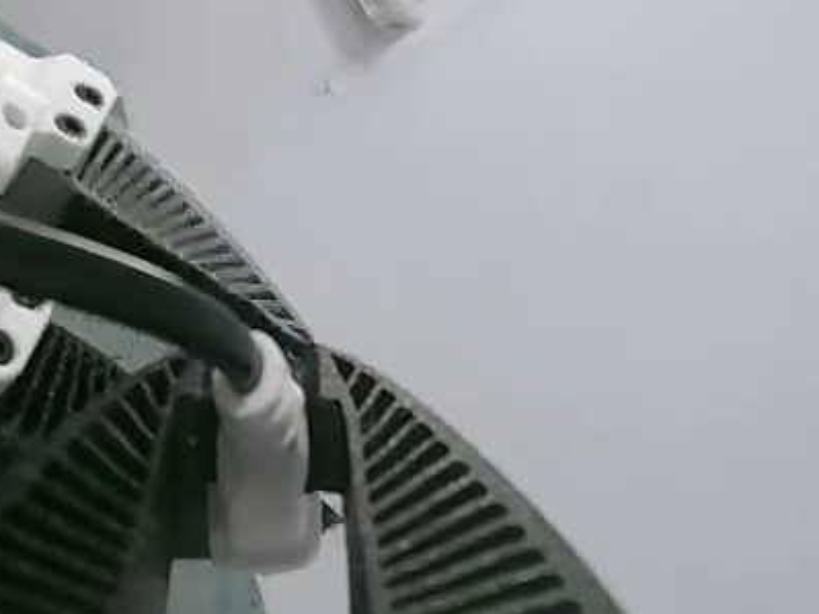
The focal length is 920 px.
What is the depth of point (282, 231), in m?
0.676
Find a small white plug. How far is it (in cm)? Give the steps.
Pixel: (245, 473)
Edge pixels: (216, 453), (308, 453)
Span in the image = 308 − 216 = 92 px
True span ≈ 1.1 cm
Distance from the camera = focal length × true span / span in the image = 920 × 1.1 / 92 = 11.0 cm
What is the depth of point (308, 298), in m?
0.645
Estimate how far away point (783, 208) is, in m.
0.504
